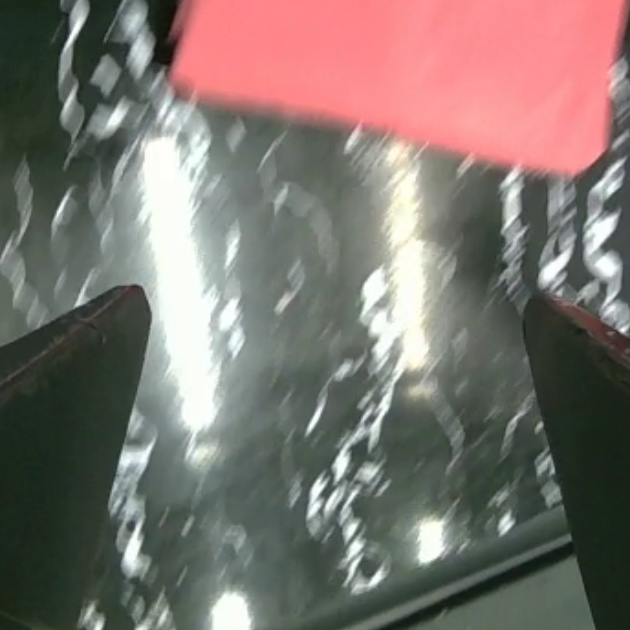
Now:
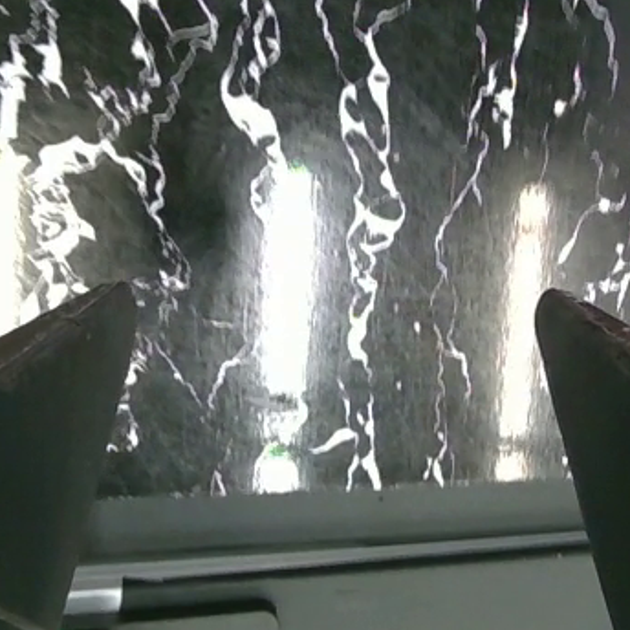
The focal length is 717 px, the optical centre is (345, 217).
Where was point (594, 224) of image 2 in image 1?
[336, 389]
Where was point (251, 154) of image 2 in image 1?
out of view
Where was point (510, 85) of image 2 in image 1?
[230, 300]
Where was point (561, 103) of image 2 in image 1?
[283, 299]
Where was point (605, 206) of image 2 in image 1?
[344, 370]
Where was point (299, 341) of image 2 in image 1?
hidden
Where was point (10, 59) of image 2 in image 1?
out of view
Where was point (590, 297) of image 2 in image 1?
[345, 448]
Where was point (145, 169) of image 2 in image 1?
out of view
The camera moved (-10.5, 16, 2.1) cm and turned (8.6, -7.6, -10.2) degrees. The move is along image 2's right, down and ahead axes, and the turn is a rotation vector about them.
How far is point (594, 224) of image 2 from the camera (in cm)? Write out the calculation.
Match in image 1: (336, 389)
Lens distortion: small
With the camera's turn undone = (336, 389) rotated by (-8.6, 7.6, 10.2) degrees = (391, 513)
Shift in y = 513 − 224 = 289 px
Pixels from centre = 513 − 217 = 296 px
Depth = (focal length × move down − pixels from centre × move ahead) / shift = (717 × 16 − 296 × 2.1) / 289 = (11472 − 621.6) / 289 = 10850.4 / 289 = 37.5 cm
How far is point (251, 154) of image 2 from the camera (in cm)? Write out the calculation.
Match in image 1: out of view, so can't triangulate
Depth by eye ≈ 32.2 cm
